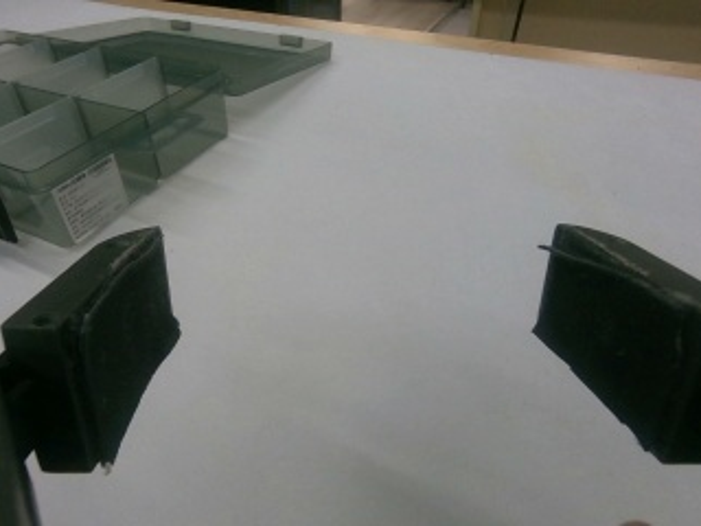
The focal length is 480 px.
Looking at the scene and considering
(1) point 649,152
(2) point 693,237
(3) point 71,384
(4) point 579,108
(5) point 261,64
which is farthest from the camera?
(5) point 261,64

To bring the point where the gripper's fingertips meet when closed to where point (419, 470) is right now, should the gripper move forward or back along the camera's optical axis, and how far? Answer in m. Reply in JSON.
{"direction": "forward", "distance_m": 0.026}

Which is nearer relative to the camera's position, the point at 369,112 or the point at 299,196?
the point at 299,196

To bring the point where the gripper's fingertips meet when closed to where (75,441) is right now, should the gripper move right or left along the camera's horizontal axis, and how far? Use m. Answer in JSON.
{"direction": "left", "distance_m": 0.042}

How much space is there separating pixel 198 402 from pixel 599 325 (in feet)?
0.40

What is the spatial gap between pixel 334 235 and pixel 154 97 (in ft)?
0.51

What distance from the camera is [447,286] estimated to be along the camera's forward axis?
0.20 metres

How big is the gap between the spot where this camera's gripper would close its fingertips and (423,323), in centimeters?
7.3

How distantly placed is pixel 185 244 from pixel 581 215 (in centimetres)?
18.5

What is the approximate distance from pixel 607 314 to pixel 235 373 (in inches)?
4.65

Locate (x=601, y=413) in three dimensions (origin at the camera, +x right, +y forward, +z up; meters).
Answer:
(0.078, 0.153, -0.047)

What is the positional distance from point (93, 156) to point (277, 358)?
124mm

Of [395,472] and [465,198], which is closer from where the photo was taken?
[395,472]

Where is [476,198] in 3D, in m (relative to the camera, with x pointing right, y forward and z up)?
(0.062, 0.241, 0.032)

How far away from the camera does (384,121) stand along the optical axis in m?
0.30

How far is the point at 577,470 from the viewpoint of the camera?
5.49 inches

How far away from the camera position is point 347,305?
0.613 feet

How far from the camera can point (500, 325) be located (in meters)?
0.18

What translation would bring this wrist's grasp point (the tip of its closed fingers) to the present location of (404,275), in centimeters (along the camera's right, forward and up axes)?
(2.0, 8.7, 0.4)

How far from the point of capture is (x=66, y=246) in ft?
0.68

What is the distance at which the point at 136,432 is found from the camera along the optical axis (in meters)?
0.14

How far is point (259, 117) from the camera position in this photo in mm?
311

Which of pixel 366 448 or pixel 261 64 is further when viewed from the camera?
pixel 261 64

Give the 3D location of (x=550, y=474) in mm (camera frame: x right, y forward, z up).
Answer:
(57, 138, -60)

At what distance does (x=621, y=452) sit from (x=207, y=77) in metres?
0.25

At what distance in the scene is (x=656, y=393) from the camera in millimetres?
78

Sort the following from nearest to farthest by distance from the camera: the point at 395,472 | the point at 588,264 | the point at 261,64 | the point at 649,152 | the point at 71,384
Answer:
the point at 71,384
the point at 588,264
the point at 395,472
the point at 649,152
the point at 261,64
